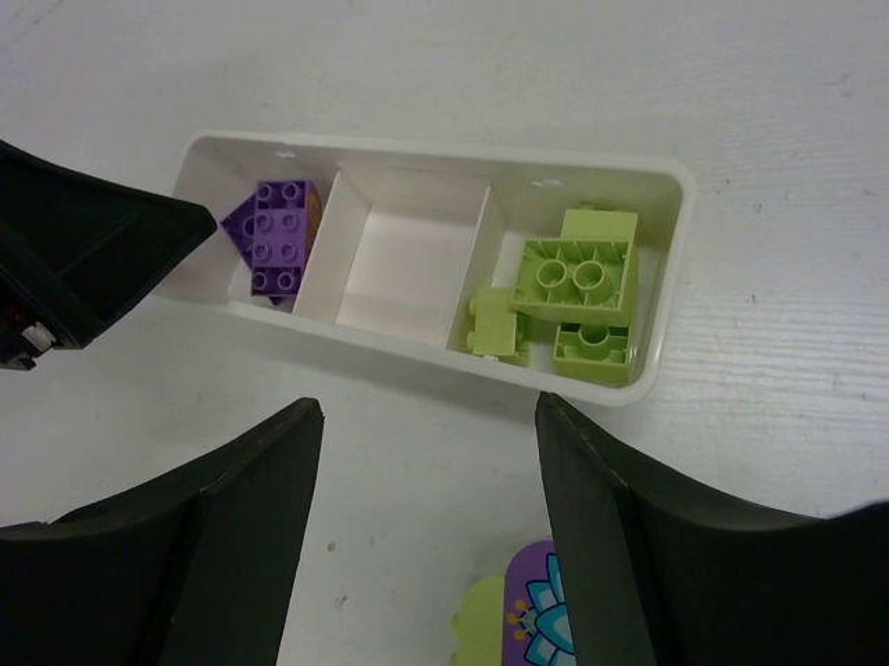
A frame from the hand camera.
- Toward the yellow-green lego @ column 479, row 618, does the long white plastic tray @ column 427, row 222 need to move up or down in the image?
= down
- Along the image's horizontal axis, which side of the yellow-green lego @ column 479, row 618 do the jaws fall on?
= left
